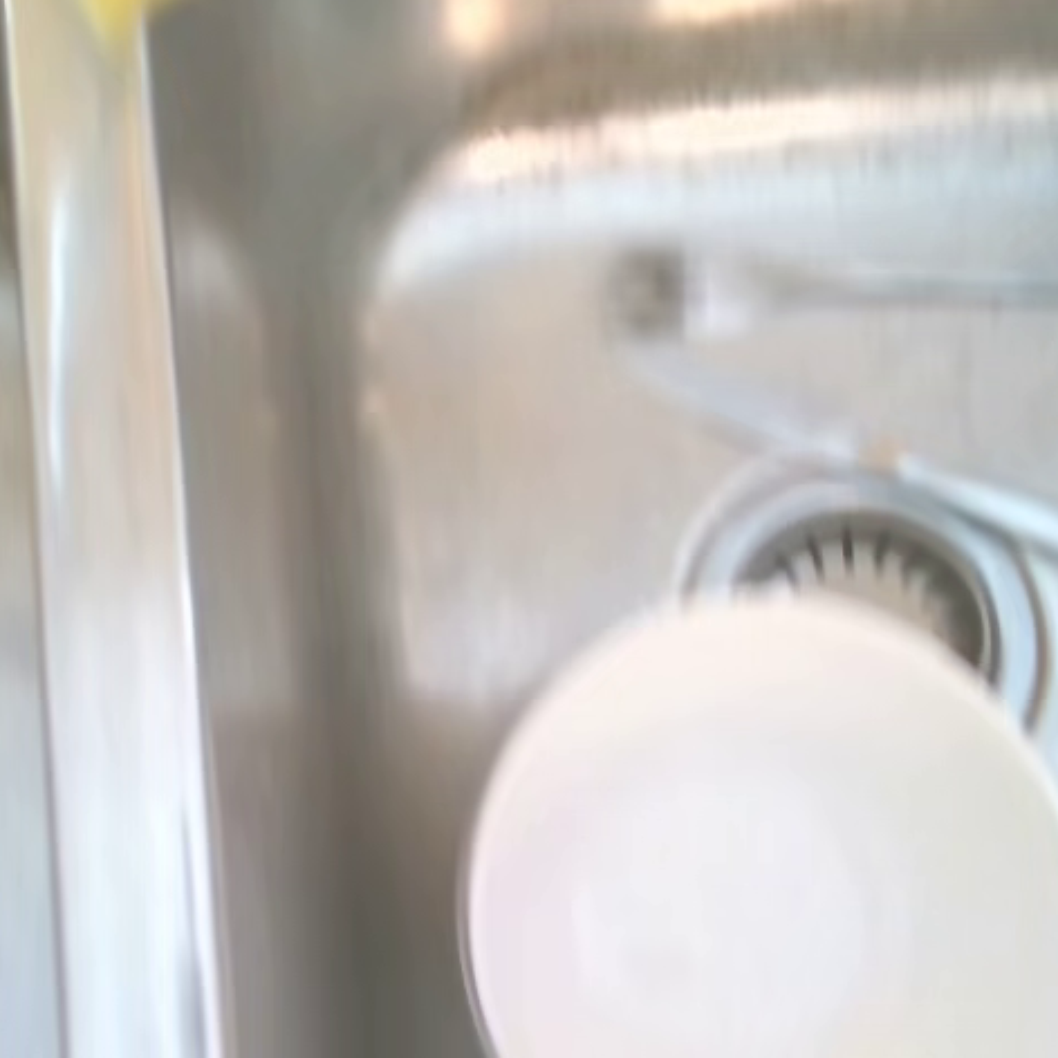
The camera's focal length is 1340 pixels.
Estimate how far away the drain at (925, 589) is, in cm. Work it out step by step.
Actual size ~ 11.4 cm
Edges: (718, 508), (1044, 636)
Apparent size = sqrt((1044 - 718)**2 + (636 - 508)**2) = 350 px
Depth = focal length * actual size / apparent size = 1340 * 11.4 / 350 = 43.6 cm
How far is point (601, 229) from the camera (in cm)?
46.8
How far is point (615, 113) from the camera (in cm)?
46.6
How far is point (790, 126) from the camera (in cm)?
46.8
